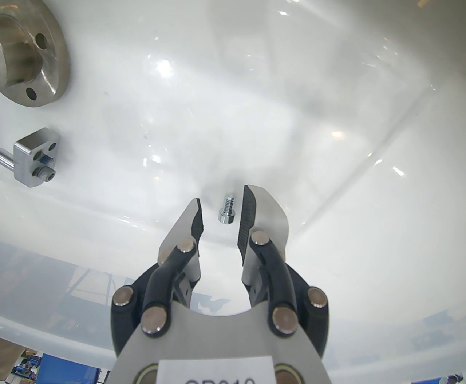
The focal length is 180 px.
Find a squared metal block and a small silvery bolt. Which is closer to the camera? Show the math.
Squared metal block: at (37, 156), depth ≈ 10.3 cm
Small silvery bolt: at (226, 210), depth ≈ 14.4 cm
Compare the depths: 10.3 < 14.4
Closer to the camera: squared metal block
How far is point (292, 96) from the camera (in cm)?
9.3
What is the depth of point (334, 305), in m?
0.26
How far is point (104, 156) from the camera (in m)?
0.12
